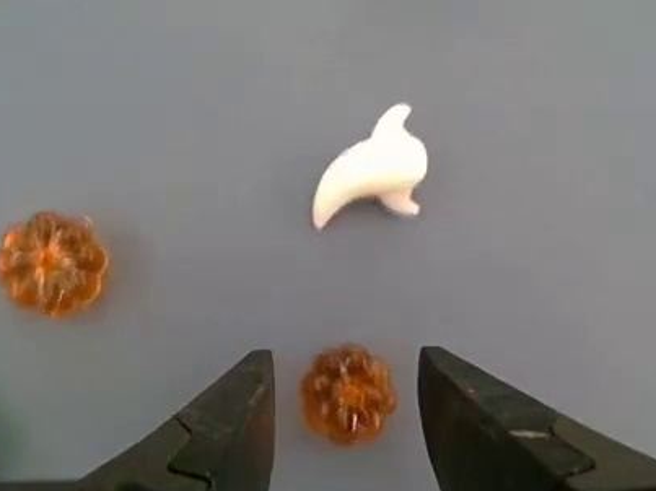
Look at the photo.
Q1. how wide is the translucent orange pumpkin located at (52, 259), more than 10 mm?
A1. yes

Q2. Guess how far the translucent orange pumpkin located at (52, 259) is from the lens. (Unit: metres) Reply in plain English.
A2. Along the camera's viewing axis, the translucent orange pumpkin located at (52, 259) is 0.115 m out.

